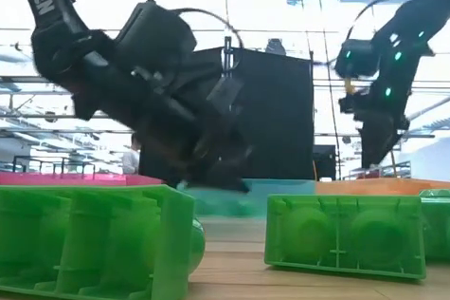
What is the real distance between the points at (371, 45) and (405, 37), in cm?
5.3
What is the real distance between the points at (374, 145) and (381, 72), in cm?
12.7
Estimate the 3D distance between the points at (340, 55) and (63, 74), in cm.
45.0
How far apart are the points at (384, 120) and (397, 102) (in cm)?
7.8
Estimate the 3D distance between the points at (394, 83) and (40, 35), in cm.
50.4
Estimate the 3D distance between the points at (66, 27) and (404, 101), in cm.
50.0
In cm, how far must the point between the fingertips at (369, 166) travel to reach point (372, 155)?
5.5
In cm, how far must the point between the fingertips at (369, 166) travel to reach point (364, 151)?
5.7
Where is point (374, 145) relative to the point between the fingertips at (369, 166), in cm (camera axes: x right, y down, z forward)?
-1.5, -3.5, -5.4
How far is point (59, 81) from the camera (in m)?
0.328
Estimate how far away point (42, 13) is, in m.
0.347
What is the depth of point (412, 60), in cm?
50.1
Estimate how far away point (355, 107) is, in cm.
55.5
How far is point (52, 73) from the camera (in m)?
0.329
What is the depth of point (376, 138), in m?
0.515
